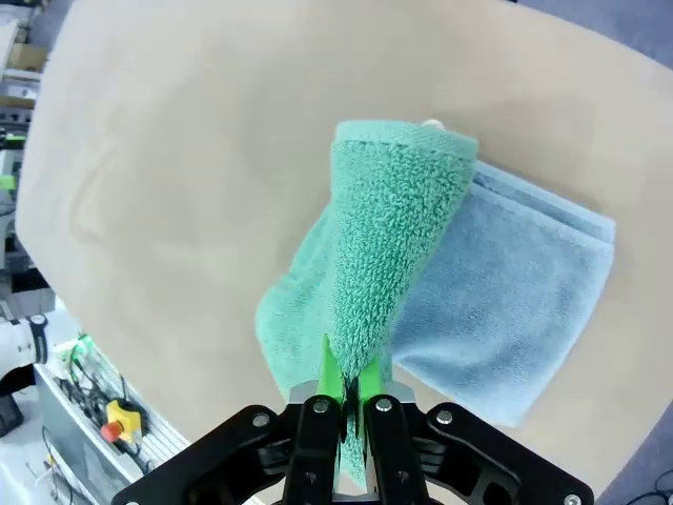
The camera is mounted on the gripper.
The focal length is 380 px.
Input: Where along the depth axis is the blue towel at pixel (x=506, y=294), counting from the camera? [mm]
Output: 259
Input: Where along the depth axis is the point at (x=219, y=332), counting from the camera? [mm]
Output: 405
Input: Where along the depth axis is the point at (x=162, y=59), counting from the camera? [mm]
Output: 424
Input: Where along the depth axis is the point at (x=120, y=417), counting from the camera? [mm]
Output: 676
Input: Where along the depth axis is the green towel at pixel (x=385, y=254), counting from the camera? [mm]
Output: 135
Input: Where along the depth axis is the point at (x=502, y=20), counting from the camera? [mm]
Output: 254
